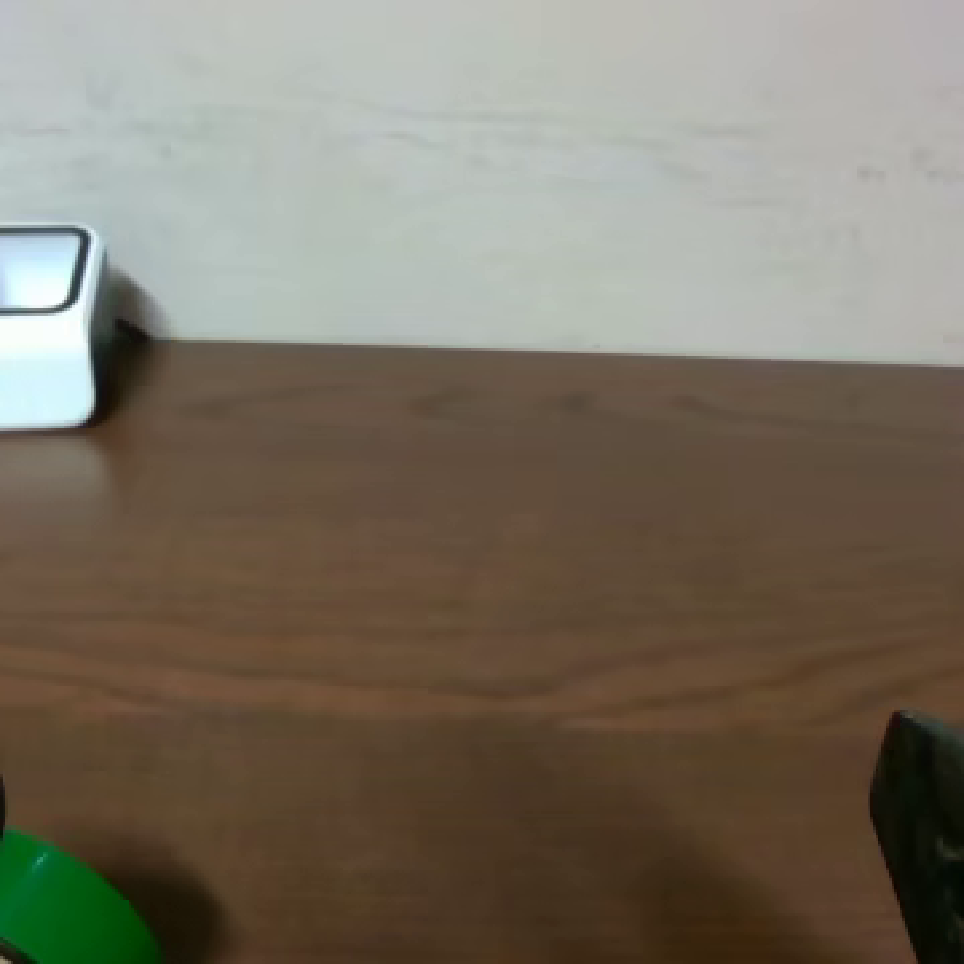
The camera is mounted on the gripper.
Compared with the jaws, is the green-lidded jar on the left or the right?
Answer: left
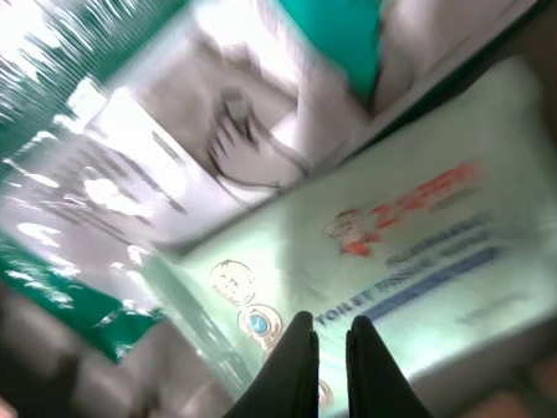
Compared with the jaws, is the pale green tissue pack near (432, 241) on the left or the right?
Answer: right
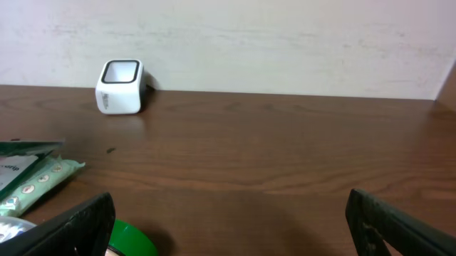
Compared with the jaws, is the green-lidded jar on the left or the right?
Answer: left
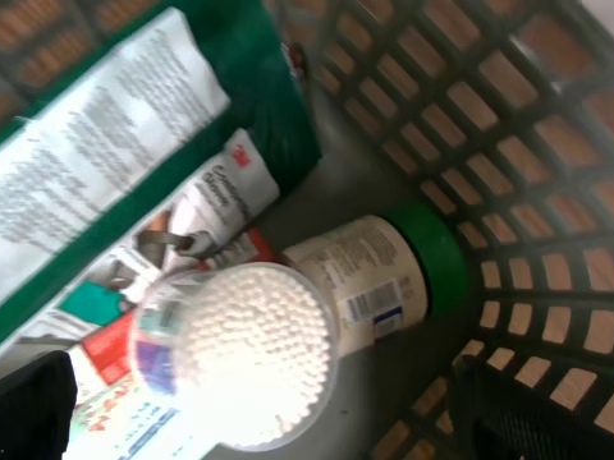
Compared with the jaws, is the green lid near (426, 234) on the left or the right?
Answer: right
